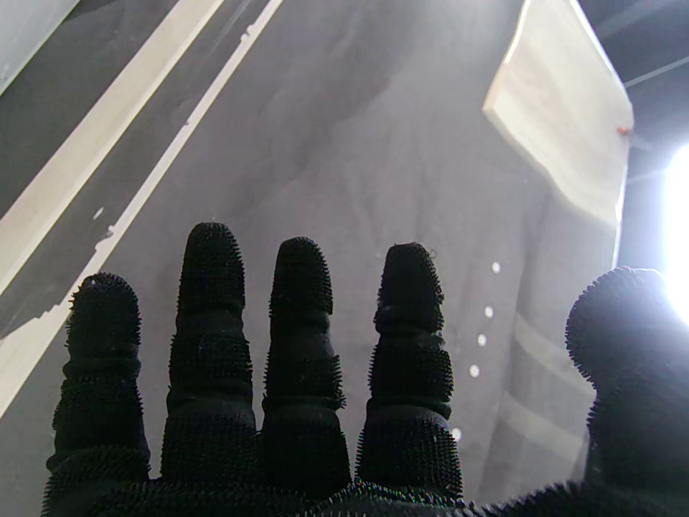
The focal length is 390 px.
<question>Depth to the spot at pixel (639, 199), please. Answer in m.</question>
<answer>2.35 m</answer>
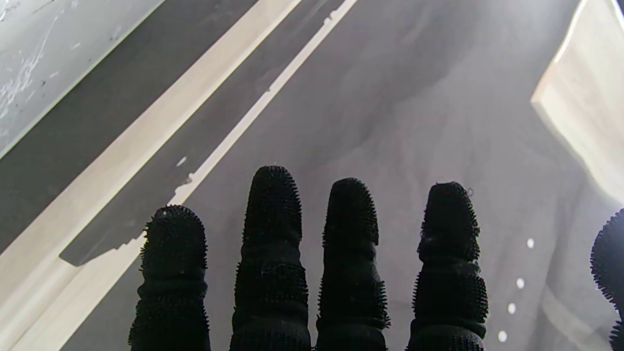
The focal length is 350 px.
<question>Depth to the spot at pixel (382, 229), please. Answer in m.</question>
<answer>0.55 m</answer>
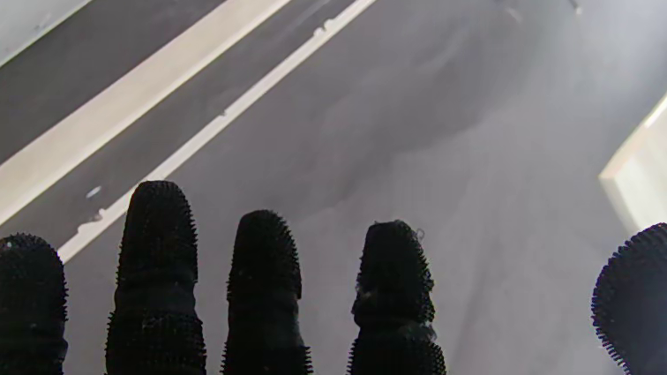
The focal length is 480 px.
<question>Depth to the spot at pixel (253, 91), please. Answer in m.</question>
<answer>0.51 m</answer>
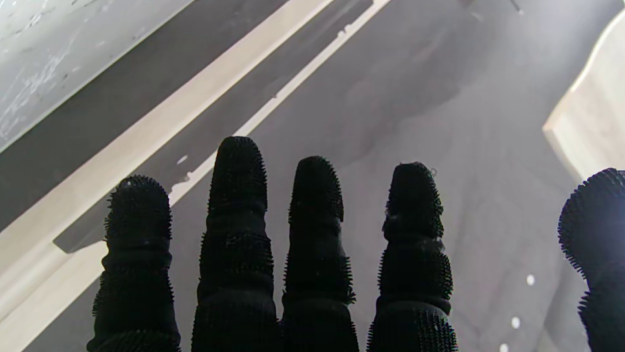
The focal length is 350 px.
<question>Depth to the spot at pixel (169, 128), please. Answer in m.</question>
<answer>0.43 m</answer>
